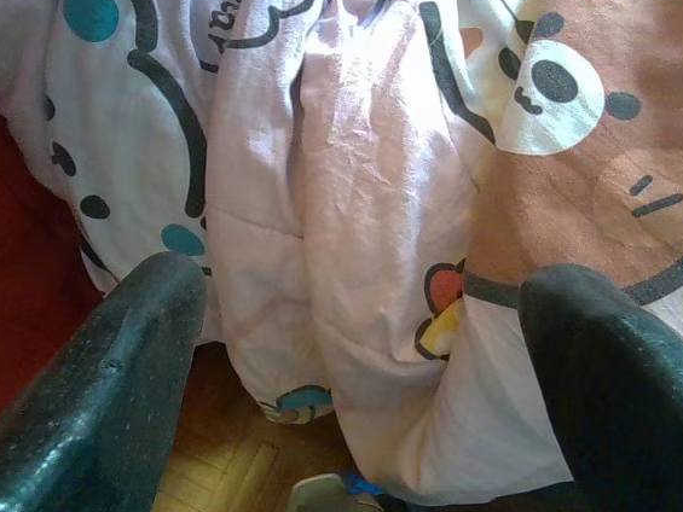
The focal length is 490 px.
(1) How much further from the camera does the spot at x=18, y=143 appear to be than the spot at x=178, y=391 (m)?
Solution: 0.22
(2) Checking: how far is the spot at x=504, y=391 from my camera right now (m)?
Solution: 0.23
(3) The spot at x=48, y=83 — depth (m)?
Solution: 0.26
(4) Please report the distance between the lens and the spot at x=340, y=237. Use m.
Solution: 0.24
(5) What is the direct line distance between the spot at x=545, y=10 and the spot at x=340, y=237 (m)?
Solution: 0.15
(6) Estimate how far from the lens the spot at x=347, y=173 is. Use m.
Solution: 0.23
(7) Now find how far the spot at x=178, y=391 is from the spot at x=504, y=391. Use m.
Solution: 0.19
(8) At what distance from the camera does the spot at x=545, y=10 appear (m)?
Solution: 0.24
